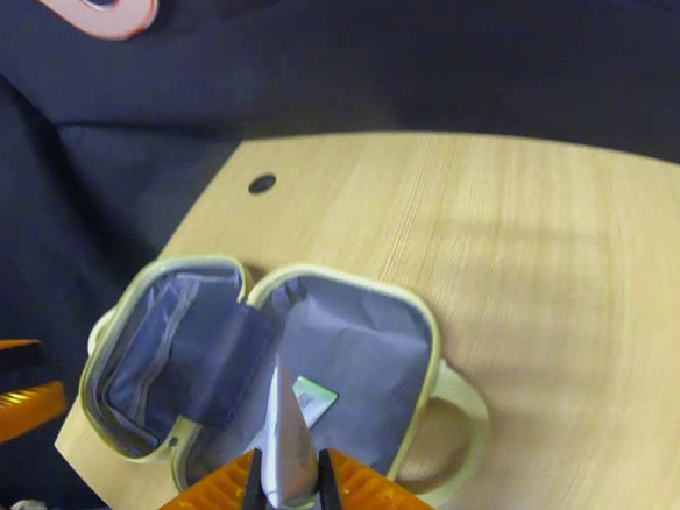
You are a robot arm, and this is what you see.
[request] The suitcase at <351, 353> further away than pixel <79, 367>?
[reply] no
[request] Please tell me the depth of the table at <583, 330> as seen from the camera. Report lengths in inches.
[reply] 13.1
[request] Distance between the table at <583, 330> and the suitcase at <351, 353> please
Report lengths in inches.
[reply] 10.4
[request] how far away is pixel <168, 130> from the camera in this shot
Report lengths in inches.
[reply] 26.5
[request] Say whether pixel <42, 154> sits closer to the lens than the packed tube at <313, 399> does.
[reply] no
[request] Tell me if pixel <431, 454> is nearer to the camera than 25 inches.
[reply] yes
